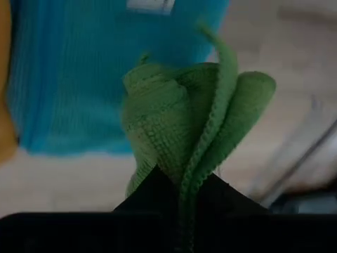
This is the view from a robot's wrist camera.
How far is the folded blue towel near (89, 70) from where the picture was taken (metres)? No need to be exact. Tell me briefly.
The distance between the lens and the folded blue towel near (89, 70) is 0.13 metres.
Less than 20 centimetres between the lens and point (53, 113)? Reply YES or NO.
YES
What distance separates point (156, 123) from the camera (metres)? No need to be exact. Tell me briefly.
Along the camera's viewing axis, point (156, 123) is 0.09 metres out.
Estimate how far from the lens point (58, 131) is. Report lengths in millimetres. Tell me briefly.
Relative to the camera, point (58, 131) sits at a depth of 153 millimetres.
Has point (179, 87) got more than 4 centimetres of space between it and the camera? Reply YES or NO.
YES
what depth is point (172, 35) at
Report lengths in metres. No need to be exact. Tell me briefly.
The camera is separated from point (172, 35) by 0.14 metres.
